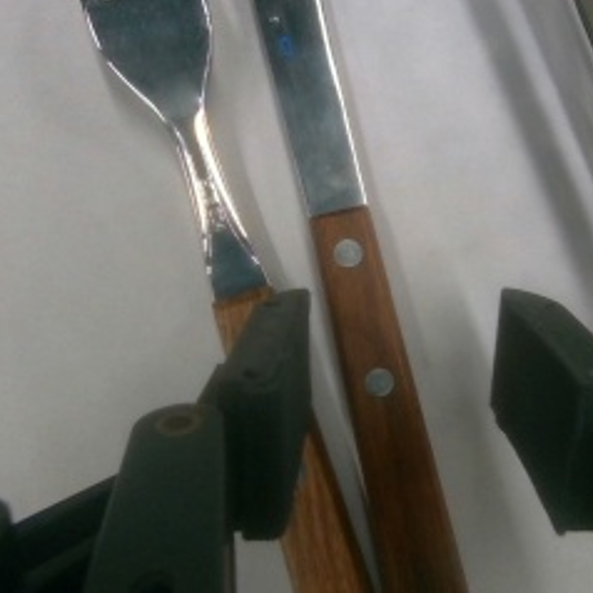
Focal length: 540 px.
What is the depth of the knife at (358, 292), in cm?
11.1
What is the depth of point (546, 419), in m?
0.08
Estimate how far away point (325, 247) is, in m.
0.11
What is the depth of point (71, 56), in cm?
12.4
